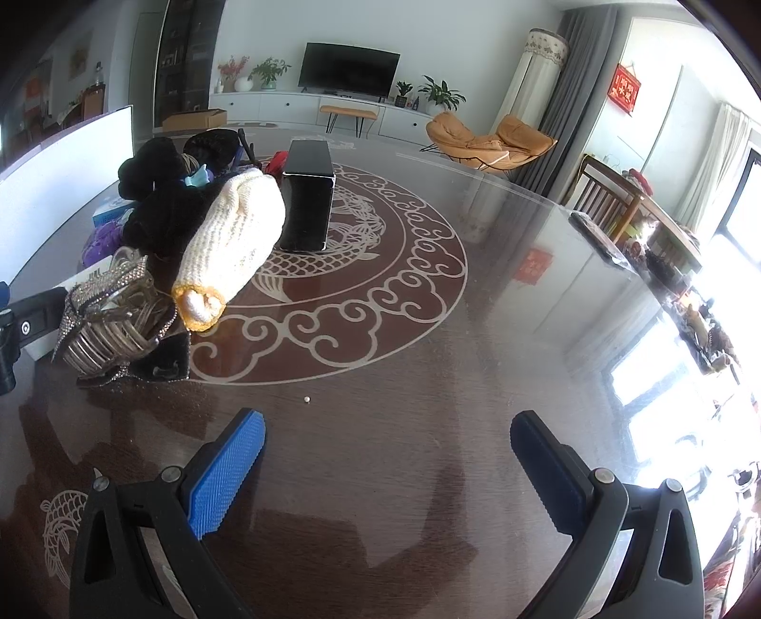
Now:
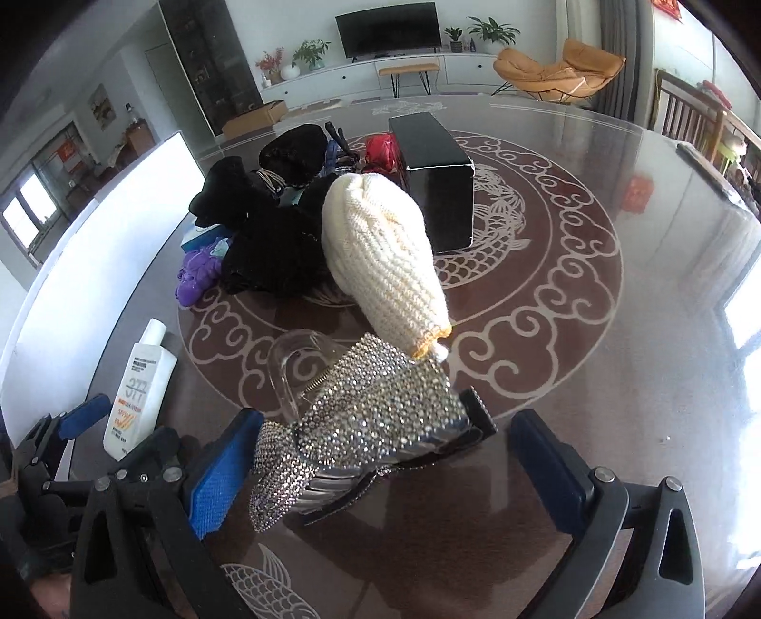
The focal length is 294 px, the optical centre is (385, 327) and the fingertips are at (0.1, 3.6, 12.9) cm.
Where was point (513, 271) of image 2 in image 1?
[354, 273]
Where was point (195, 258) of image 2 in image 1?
[104, 227]
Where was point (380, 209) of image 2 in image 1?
[240, 198]
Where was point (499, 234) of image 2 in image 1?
[352, 247]
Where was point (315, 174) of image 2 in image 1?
[223, 167]
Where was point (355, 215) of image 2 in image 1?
[222, 197]
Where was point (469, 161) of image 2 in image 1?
[332, 180]
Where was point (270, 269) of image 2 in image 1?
[160, 231]
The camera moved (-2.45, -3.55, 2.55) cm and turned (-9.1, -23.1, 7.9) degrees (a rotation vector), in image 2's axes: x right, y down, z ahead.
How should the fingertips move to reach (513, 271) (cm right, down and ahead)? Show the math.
Same point in image 1: (354, 273)
Lens distortion: too large to triangulate
Depth ≈ 15.4 cm
Right of the camera ≈ 7.3 cm
Down from the camera ≈ -3.2 cm
Offset = (right, down, depth) - fingertips = (7.3, -3.2, 15.4) - (0.1, 3.6, 12.9) = (7.2, -6.8, 2.5) cm
Between the fingers? no
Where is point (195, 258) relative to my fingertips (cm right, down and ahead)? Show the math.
Same point in image 1: (104, 227)
Lens distortion: too large to triangulate
Depth ≈ 18.5 cm
Right of the camera ≈ -14.5 cm
Down from the camera ≈ -5.3 cm
Offset = (right, down, depth) - fingertips = (-14.5, -5.3, 18.5) - (0.1, 3.6, 12.9) = (-14.6, -8.9, 5.6) cm
Between the fingers? no
